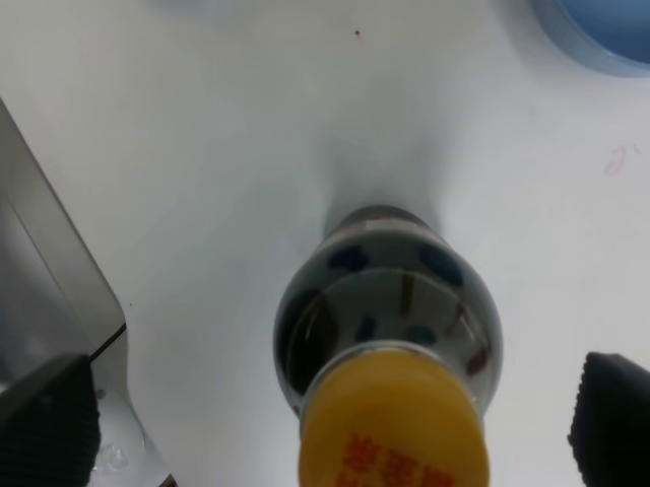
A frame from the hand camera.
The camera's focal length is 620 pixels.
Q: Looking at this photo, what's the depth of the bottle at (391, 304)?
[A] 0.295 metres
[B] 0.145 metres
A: [B] 0.145 metres
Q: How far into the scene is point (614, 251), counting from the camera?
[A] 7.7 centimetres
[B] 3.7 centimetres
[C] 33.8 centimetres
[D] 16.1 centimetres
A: [C] 33.8 centimetres
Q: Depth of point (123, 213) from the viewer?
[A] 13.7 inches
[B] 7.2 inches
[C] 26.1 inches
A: [A] 13.7 inches
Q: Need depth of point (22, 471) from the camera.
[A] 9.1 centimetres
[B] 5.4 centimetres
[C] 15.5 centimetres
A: [A] 9.1 centimetres
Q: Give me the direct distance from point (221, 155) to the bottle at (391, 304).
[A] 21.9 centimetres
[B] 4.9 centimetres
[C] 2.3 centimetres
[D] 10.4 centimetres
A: [A] 21.9 centimetres
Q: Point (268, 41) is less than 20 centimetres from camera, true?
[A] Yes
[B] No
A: [B] No
